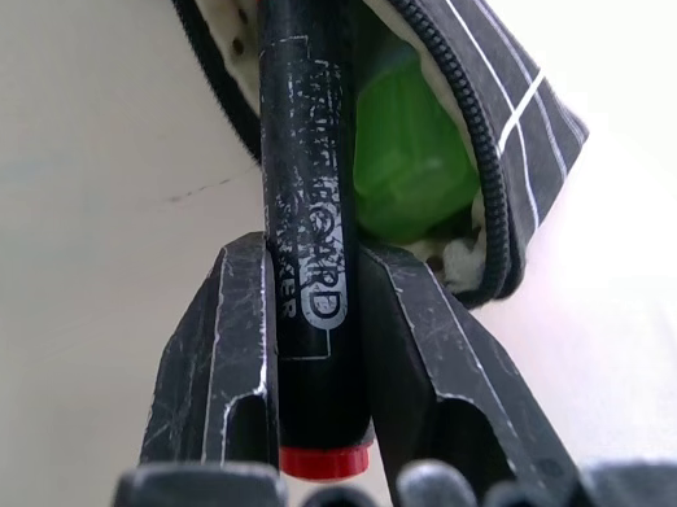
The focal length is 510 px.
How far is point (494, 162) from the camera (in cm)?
9.9
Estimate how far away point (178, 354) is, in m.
0.063
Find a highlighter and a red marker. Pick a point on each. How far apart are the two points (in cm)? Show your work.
Highlighter: pixel (413, 152), depth ≈ 10.5 cm
Red marker: pixel (308, 197), depth ≈ 9.1 cm
Gap across the image ≈ 2.5 cm
Depth gap = 10.5 − 9.1 = 1.4 cm
Distance = √(gap across the image² + depth gap²) = √(2.5² + 1.4²) = 2.9 cm
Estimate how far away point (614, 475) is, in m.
0.048
